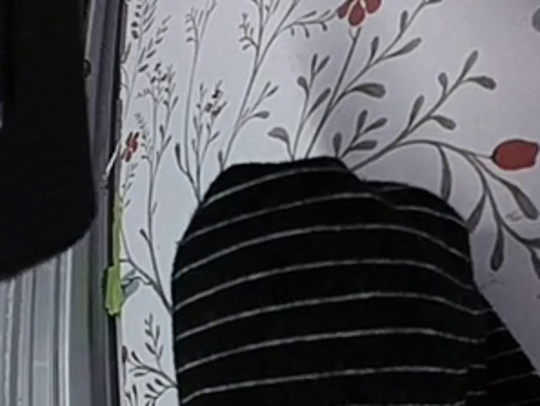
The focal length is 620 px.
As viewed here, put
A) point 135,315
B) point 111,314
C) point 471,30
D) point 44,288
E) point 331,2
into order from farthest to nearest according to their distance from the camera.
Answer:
point 44,288
point 111,314
point 135,315
point 331,2
point 471,30

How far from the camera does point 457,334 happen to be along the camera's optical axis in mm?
80

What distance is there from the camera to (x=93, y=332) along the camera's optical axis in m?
0.264

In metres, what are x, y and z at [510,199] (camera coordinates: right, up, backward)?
(0.050, 0.001, -0.123)

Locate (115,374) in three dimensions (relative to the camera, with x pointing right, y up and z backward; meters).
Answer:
(-0.067, -0.072, -0.253)

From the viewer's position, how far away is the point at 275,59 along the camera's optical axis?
207mm

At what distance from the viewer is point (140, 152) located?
26.0 centimetres

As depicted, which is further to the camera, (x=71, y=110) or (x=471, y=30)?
(x=471, y=30)

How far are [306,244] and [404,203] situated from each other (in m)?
0.016

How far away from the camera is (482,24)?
0.145 metres

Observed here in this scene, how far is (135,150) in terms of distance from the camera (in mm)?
264

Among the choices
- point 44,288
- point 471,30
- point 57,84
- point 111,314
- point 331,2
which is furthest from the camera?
point 44,288

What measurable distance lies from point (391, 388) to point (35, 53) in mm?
59

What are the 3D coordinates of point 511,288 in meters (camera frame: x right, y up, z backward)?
(0.048, -0.016, -0.115)

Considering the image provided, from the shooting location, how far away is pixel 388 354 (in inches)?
2.97

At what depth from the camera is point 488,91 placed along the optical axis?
0.448 feet

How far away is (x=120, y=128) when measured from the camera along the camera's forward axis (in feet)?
0.949

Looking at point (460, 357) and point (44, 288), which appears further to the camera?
point (44, 288)

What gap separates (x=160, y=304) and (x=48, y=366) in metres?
0.094

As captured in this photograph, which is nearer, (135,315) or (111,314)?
(135,315)

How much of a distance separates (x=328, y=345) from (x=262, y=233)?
0.018m
